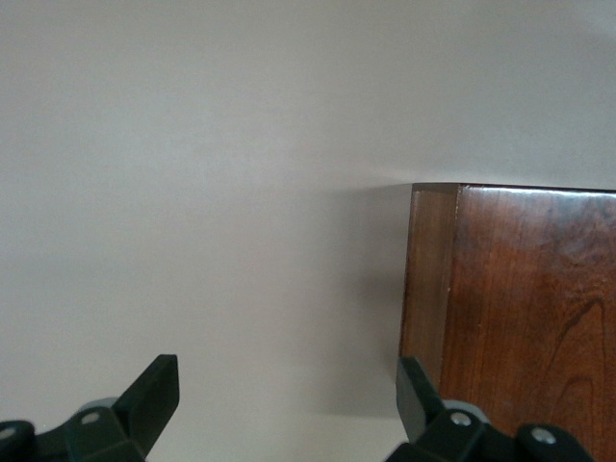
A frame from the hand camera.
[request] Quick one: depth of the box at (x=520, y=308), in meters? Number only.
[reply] 0.40
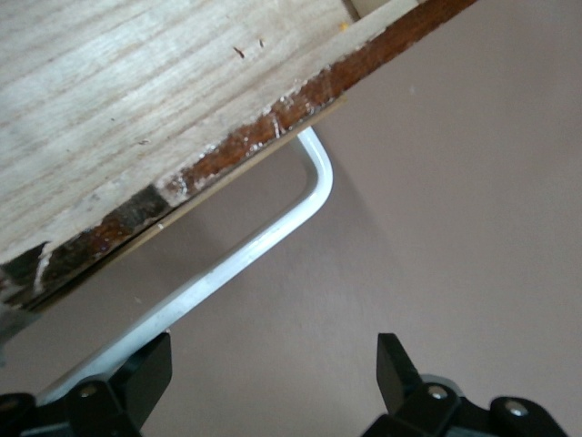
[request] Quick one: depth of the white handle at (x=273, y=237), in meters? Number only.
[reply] 0.15
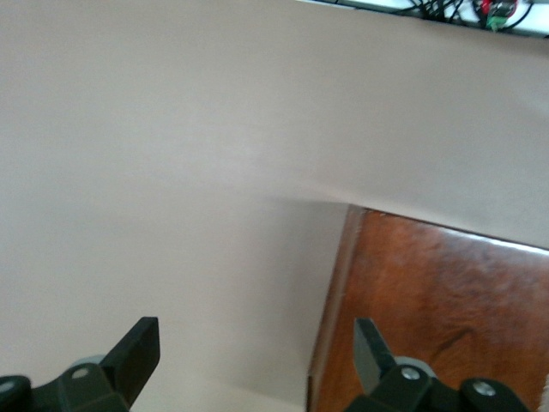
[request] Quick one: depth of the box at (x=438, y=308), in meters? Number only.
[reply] 0.40
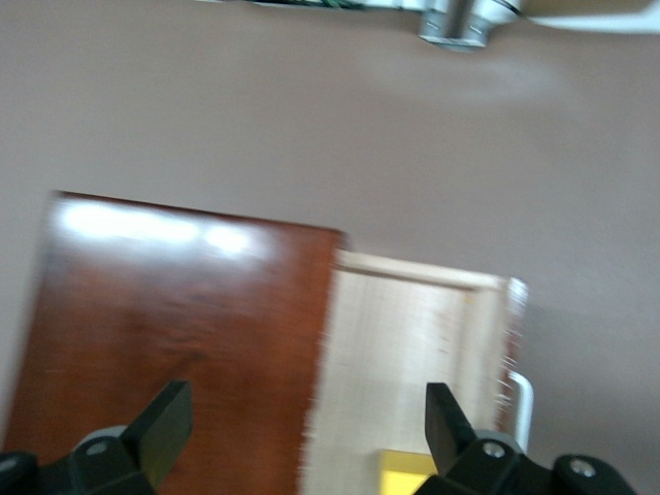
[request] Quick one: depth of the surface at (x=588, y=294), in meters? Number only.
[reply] 0.49
